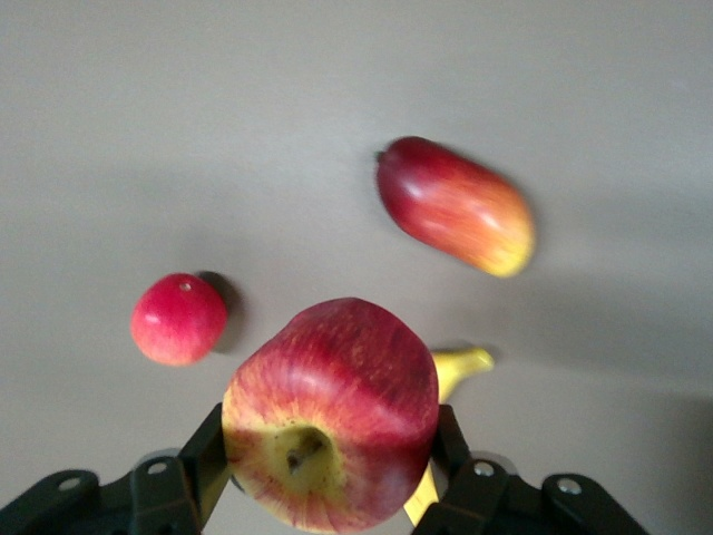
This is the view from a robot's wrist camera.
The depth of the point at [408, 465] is 12.0 centimeters.
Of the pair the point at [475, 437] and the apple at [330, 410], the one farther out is the point at [475, 437].
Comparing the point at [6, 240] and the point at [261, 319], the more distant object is the point at [6, 240].
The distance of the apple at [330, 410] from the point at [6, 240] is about 53.5 centimeters.
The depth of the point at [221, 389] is 43.0 centimeters.
